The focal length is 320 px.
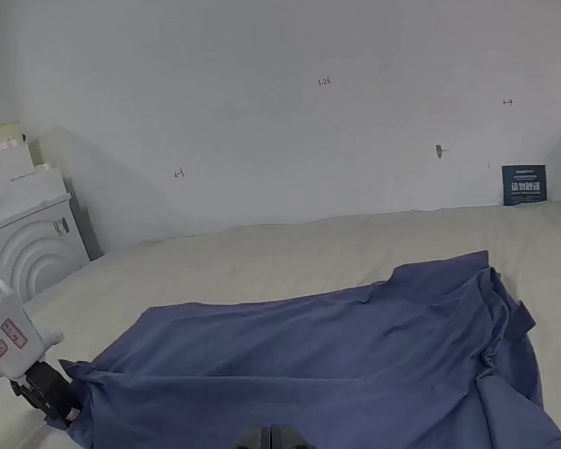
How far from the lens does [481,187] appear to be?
99.0cm

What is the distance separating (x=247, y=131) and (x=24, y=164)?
1.048 metres

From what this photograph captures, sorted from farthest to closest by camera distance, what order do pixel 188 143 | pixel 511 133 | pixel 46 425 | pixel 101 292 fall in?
pixel 188 143 → pixel 511 133 → pixel 101 292 → pixel 46 425

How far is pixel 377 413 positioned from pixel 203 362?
0.242 m

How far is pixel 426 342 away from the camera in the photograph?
1.085ft

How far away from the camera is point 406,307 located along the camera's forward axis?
0.415 metres

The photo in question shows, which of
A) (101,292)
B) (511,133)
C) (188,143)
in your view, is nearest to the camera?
(101,292)

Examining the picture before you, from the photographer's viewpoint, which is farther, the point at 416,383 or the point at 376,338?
the point at 376,338

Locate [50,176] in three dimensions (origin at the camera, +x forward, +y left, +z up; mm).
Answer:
(1332, 1108, 295)

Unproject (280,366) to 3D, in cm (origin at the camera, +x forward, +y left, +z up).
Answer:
(35.9, -0.1, -16.8)

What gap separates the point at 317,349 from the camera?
373mm

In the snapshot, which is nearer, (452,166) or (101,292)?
(101,292)

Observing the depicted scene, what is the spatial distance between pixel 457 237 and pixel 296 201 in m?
0.638

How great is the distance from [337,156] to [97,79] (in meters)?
1.145

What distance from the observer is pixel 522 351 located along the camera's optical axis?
10.46 inches

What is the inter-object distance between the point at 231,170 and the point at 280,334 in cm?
91.0

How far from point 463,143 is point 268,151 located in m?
0.679

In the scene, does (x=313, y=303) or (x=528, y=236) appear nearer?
(x=313, y=303)

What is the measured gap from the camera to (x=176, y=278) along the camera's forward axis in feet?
2.567

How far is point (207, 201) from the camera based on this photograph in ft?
4.267

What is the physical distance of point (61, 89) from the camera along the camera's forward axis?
1359 mm

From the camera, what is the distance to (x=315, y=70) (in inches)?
41.44

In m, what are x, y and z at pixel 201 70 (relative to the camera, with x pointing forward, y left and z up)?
(1.157, 0.290, 0.606)
